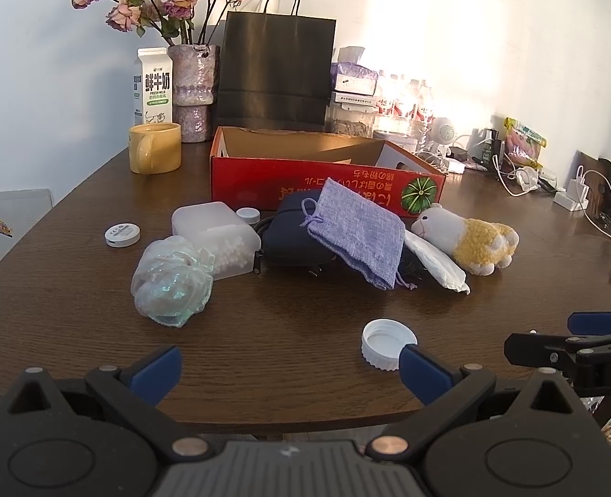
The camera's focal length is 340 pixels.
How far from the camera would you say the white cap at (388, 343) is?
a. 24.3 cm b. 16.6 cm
a. 24.3 cm

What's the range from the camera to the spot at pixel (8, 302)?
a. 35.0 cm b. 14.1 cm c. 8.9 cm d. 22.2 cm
d. 22.2 cm

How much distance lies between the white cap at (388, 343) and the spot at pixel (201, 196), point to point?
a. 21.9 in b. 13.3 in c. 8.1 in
b. 13.3 in

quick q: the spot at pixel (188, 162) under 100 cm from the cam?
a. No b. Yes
b. Yes

